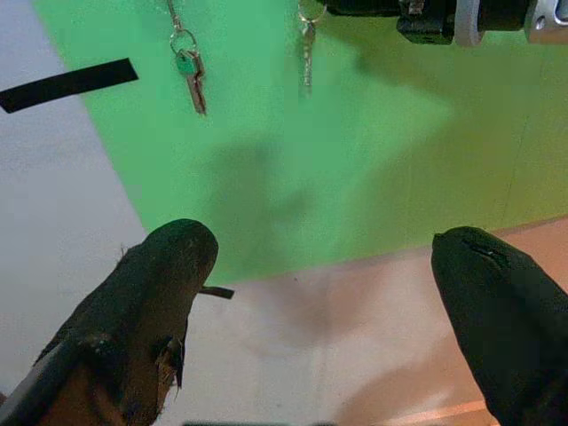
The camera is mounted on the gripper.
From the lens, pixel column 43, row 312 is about 431 millimeters away.
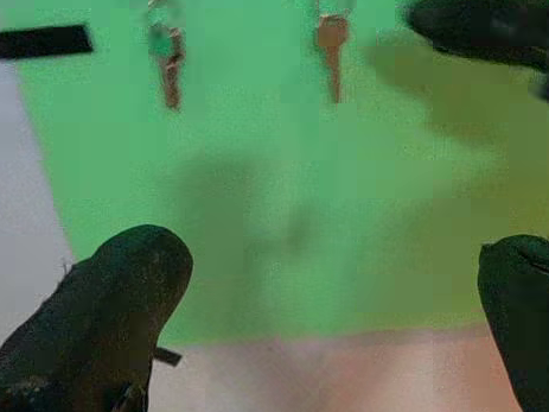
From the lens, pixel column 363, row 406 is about 488 millimeters away.
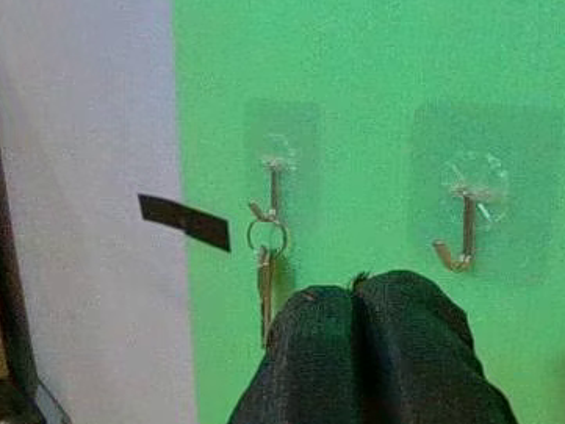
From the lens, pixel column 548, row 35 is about 164 millimeters away.
